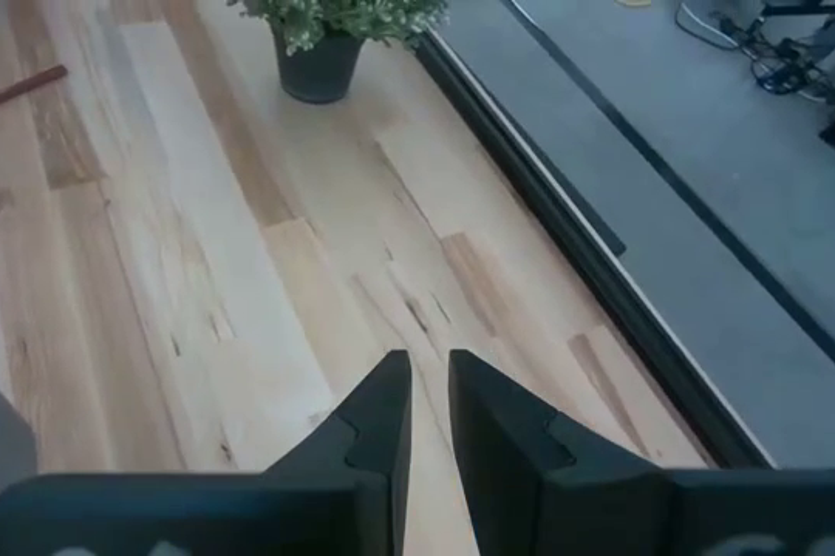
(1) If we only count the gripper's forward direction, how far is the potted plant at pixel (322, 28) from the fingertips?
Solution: 0.294 meters
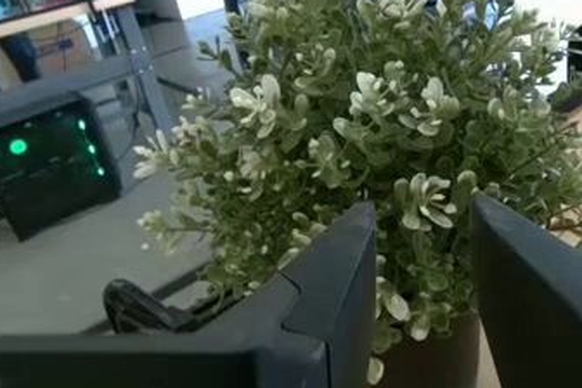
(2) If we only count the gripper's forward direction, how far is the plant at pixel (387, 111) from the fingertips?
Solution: 0.072 meters
